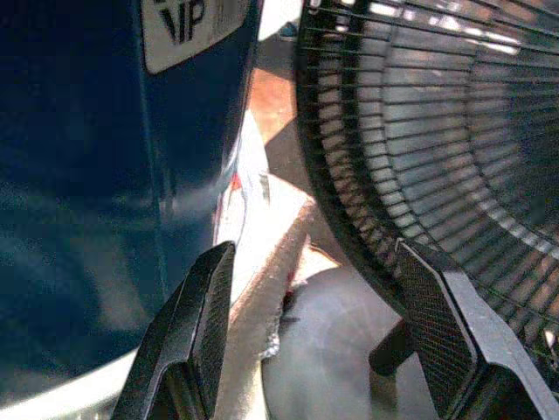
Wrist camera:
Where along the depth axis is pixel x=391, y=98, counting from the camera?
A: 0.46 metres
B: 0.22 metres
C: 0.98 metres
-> B
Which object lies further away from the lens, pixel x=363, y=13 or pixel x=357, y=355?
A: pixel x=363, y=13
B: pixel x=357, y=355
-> B
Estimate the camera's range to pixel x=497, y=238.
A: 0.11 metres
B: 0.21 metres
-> B
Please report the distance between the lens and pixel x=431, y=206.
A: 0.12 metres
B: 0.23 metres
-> B
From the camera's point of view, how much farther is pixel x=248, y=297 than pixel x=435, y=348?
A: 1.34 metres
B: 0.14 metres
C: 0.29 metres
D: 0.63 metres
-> C
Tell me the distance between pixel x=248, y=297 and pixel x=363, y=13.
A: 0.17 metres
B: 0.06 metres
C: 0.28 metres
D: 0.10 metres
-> C
